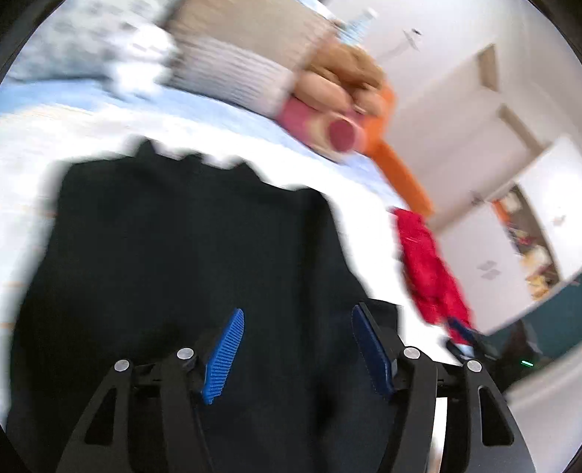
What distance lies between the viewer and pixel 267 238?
278mm

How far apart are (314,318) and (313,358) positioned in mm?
49

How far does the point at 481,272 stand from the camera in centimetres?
128.5

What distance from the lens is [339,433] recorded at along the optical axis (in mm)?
176

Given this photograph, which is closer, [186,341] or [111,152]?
[186,341]

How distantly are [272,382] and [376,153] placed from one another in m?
1.127

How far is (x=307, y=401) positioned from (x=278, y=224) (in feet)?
0.715

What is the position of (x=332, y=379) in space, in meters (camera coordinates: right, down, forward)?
(0.046, 0.160, 0.214)

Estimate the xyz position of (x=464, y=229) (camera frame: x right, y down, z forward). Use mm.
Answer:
(1386, -81, 1425)

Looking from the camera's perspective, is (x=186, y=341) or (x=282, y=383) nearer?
(x=186, y=341)

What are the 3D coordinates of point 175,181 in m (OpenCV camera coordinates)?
(-0.128, -0.063, 0.224)

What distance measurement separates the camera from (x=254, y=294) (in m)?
0.224

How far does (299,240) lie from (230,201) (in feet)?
0.349

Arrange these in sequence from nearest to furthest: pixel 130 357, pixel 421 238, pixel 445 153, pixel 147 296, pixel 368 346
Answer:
pixel 368 346 → pixel 130 357 → pixel 147 296 → pixel 421 238 → pixel 445 153

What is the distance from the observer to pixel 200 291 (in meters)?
0.187

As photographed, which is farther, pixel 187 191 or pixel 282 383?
pixel 187 191

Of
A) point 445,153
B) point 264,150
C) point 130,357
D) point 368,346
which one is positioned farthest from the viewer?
point 445,153

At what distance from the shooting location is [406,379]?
0.059 m

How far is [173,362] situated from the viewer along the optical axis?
63 mm

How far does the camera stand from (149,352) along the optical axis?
0.128m

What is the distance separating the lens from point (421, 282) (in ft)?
1.518

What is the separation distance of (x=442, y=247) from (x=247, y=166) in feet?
5.954

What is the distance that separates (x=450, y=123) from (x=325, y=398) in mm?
2508
